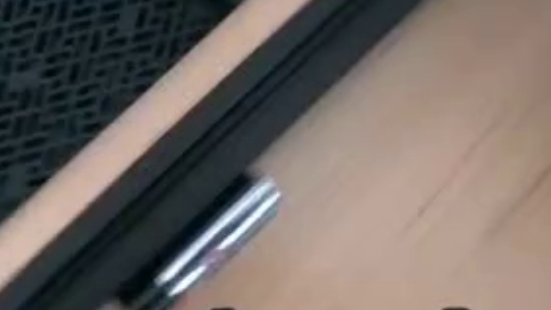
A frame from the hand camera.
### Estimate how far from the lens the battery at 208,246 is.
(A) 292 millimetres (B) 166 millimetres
B

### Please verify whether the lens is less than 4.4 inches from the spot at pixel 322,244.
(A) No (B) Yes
A

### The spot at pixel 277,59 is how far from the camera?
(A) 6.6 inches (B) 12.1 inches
A

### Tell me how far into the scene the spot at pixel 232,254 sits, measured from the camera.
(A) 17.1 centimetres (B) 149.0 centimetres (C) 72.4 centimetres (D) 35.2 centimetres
A

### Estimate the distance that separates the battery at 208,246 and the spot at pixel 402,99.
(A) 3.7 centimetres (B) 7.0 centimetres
B

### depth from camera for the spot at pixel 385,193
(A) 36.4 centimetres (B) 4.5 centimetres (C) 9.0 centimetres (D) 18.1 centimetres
D

